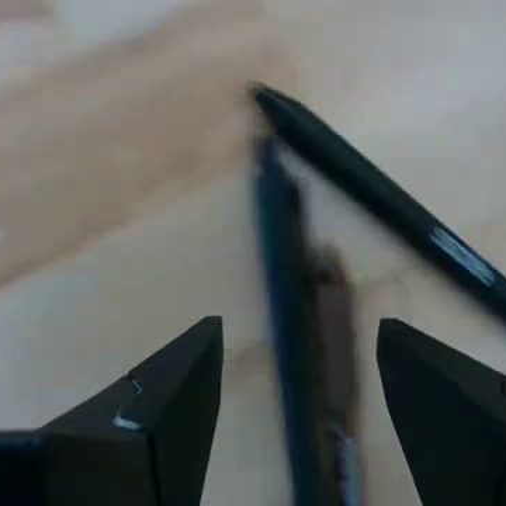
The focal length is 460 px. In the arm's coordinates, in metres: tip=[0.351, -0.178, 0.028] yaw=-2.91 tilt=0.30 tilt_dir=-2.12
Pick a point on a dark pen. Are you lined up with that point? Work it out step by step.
Dark pen: at (291, 323)
Where the gripper would land: (286, 322)
Gap right in the image ≈ 0.002 m
Gap up in the image ≈ 0.000 m
Image right, in the arm's axes = (cos(yaw), sin(yaw)) = (cos(-2.91), sin(-2.91)) = (-0.973, -0.230)
Image up, in the arm's axes = (-sin(yaw), cos(yaw)) = (0.230, -0.973)
Move = gap right × image right + gap up × image up = 0.002 × (-0.973, -0.230) + 0.000 × (0.230, -0.973) = (-0.002, 0.000) m
New position = tip + move = (0.351, -0.178) + (-0.002, 0.000) = (0.349, -0.178) m
Distance to move = √((-0.002)² + 0.000²) = 0.002 m
Lined up (within 0.02 m)? 0.002 < 0.02, so yes
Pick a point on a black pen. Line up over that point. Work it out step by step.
Black pen: at (425, 241)
Where the gripper would land: (286, 322)
Gap right in the image ≈ 0.039 m
Gap up in the image ≈ 0.021 m
Image right, in the arm's axes = (cos(yaw), sin(yaw)) = (cos(-2.91), sin(-2.91)) = (-0.973, -0.230)
Image up, in the arm's axes = (-sin(yaw), cos(yaw)) = (0.230, -0.973)
Move = gap right × image right + gap up × image up = 0.039 × (-0.973, -0.230) + 0.021 × (0.230, -0.973) = (-0.033, -0.029) m
New position = tip + move = (0.351, -0.178) + (-0.033, -0.029) = (0.318, -0.207) m
Distance to move = √((-0.033)² + (-0.029)²) = 0.044 m
Lined up to begin with (within 0.02 m)? 0.044 ≥ 0.02, so no
